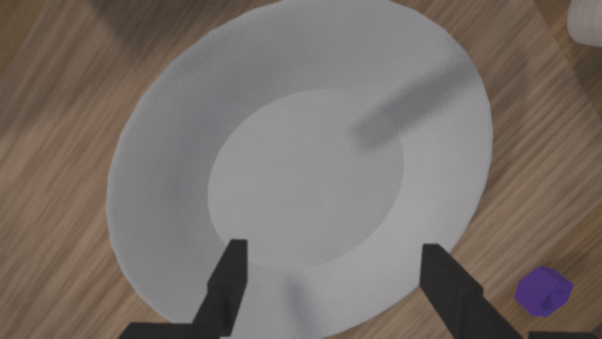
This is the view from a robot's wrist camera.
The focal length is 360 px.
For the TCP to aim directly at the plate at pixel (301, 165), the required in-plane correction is 1 centimeter left and 3 centimeters up.
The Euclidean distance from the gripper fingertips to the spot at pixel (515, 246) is 22 centimeters.
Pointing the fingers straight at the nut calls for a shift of 19 centimeters right and 9 centimeters down.
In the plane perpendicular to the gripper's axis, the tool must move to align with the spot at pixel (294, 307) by 2 centimeters left and 6 centimeters down.
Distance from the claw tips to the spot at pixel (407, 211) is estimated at 10 centimeters.
